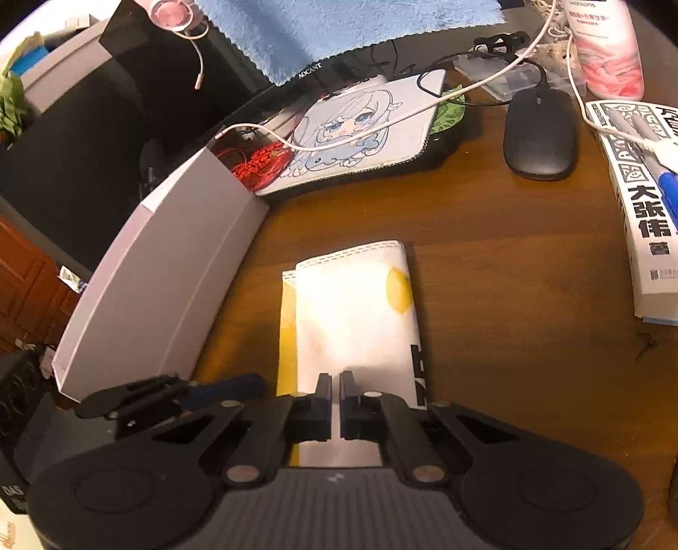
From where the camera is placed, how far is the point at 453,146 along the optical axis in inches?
9.53

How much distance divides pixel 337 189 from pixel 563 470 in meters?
0.307

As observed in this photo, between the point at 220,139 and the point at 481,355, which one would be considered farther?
the point at 220,139

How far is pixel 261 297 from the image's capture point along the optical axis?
280 millimetres

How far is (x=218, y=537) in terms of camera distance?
1.51 inches

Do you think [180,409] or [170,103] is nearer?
[180,409]

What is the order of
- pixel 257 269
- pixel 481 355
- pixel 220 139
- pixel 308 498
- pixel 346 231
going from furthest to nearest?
pixel 220 139 > pixel 257 269 > pixel 346 231 > pixel 481 355 > pixel 308 498

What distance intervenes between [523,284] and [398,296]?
7.3 cm

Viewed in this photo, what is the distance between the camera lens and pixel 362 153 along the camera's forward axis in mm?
260

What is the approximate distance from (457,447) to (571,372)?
9.3 centimetres

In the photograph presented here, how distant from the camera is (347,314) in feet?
0.622

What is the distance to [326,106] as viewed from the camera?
1.217 feet

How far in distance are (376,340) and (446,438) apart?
0.101m

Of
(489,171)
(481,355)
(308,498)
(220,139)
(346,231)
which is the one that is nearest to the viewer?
(308,498)

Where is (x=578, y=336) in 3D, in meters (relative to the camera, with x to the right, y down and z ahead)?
(0.116, 0.014, 0.120)

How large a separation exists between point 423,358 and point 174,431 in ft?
0.426

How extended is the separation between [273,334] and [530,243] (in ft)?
0.637

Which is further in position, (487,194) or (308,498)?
(487,194)

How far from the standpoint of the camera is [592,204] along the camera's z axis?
143 millimetres

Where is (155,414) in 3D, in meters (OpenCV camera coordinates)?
(-0.119, 0.071, 0.172)

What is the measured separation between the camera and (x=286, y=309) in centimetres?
22.0

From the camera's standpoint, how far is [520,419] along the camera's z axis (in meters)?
0.119

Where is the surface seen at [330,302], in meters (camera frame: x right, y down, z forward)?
(-0.005, -0.003, 0.200)
